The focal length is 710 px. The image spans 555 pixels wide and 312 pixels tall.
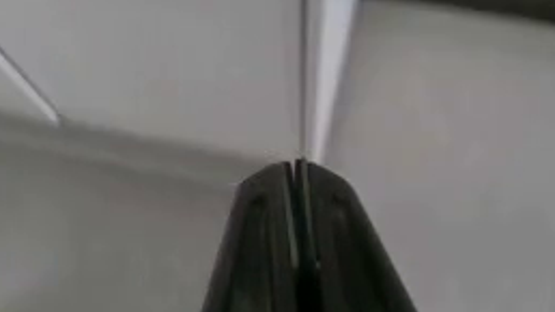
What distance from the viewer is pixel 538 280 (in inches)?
34.94

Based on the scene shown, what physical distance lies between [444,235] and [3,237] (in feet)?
1.933

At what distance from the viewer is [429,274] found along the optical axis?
2.945ft

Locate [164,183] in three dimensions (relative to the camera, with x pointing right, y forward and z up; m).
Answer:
(-0.153, 0.943, -0.039)

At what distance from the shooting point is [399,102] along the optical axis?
0.948 m

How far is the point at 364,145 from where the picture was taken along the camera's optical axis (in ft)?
3.079

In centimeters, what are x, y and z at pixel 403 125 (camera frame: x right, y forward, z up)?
(16.4, 94.2, 3.8)

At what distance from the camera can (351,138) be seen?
0.941m

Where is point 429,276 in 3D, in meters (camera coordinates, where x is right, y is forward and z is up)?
(0.193, 0.897, -0.155)

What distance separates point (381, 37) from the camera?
3.174ft

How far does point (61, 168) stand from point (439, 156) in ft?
1.666

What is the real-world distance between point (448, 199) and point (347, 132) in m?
0.157

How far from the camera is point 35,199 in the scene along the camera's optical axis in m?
0.949

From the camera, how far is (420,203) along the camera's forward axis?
3.019 feet

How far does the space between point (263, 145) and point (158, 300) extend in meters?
0.281

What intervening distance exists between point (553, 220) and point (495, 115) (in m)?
0.154

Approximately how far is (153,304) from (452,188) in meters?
0.419

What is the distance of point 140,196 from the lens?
3.094 ft
